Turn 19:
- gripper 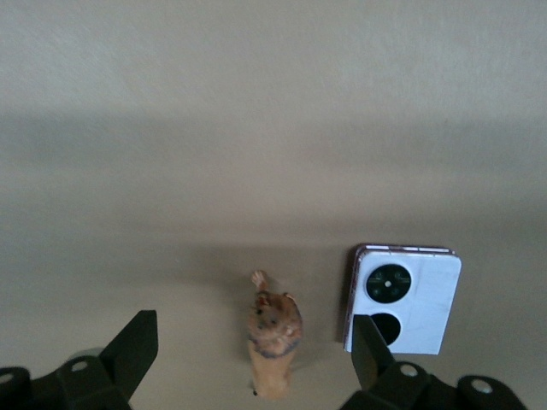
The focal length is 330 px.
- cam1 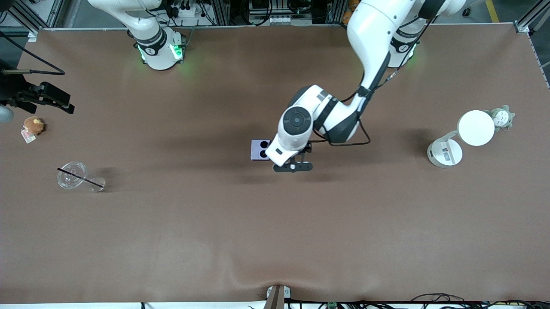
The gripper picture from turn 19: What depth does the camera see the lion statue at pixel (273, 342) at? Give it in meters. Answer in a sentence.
The camera is separated from the lion statue at pixel (273, 342) by 0.178 m.
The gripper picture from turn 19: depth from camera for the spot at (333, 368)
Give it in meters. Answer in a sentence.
By my estimate, the spot at (333, 368) is 0.269 m from the camera.
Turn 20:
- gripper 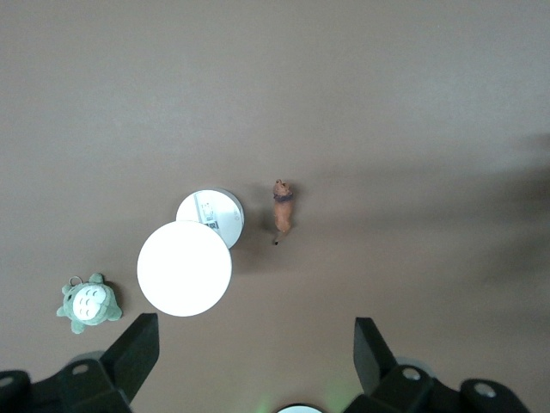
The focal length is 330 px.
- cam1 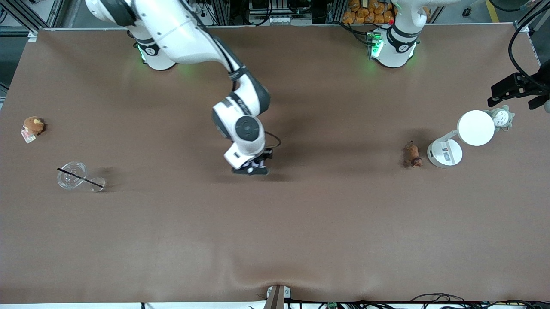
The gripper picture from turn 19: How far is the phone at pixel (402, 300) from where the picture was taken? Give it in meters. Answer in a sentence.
The image puts the phone at pixel (402, 300) at a depth of 0.233 m.
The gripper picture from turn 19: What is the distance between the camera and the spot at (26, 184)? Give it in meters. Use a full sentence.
The camera's distance to the spot at (26, 184) comes out to 0.219 m.
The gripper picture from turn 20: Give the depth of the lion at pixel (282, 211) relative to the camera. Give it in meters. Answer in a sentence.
Relative to the camera, the lion at pixel (282, 211) sits at a depth of 0.561 m.
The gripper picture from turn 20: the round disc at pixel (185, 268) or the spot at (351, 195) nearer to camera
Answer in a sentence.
Between the round disc at pixel (185, 268) and the spot at (351, 195), the one that comes first in depth is the round disc at pixel (185, 268).
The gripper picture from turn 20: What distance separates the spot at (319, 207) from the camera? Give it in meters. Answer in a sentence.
Seen from the camera, the spot at (319, 207) lies at a depth of 0.619 m.
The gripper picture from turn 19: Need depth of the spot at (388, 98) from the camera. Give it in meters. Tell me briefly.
The spot at (388, 98) sits 0.207 m from the camera.
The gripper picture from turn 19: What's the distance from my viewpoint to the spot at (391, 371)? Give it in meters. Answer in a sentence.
The image puts the spot at (391, 371) at a depth of 0.106 m.
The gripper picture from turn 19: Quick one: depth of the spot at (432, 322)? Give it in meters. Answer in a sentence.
The estimated depth of the spot at (432, 322) from the camera is 0.240 m.
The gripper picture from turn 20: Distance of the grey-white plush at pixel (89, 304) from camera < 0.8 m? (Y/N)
Y
